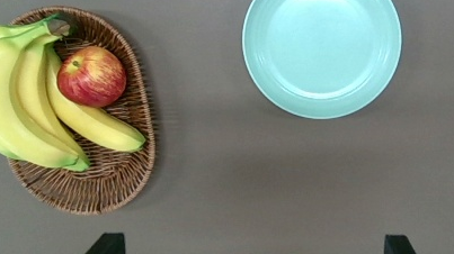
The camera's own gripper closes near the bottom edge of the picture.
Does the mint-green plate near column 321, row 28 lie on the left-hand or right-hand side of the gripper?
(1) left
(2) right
2
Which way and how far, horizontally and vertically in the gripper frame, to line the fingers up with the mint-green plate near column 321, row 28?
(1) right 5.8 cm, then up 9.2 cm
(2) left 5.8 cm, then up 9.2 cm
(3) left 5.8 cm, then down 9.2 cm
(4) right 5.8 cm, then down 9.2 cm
1
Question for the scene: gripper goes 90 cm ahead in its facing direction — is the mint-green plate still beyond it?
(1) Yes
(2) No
2
